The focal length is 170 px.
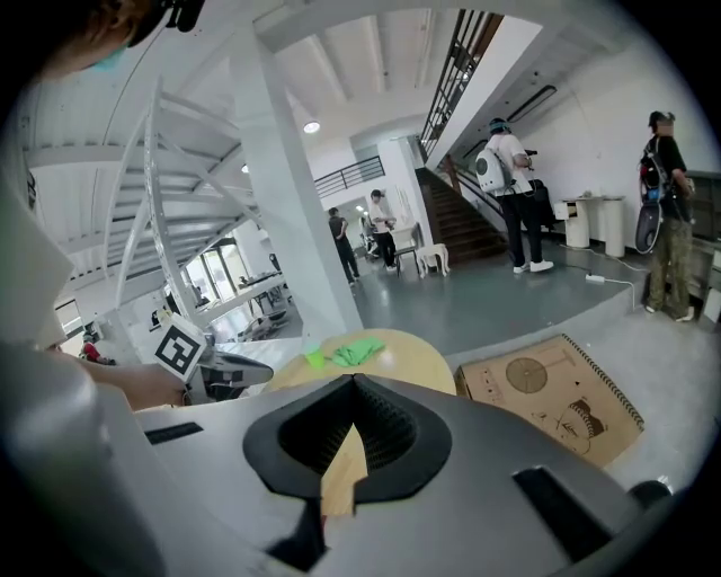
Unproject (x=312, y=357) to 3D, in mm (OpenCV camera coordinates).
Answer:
(-163, 233, 531)

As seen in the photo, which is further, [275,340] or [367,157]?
[367,157]

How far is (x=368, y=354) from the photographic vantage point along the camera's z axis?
530 millimetres

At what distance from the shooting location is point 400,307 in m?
1.838

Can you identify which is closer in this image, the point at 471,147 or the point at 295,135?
the point at 295,135

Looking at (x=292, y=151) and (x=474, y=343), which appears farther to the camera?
(x=474, y=343)

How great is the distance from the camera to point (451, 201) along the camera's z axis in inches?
128.30

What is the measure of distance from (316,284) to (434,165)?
5.231 m

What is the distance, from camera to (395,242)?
9.554 ft

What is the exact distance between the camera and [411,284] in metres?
2.322

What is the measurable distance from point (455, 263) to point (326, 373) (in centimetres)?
259.9

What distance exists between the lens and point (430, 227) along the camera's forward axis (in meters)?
2.272

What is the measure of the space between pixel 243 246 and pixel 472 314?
6.127 m

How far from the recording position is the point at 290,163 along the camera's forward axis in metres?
0.598

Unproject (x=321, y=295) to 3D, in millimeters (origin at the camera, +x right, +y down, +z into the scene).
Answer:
(-182, 35, 759)

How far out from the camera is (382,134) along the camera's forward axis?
4.291 meters

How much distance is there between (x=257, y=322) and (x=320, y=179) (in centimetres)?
465.8

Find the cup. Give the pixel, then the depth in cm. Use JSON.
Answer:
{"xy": [316, 356], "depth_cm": 53.5}
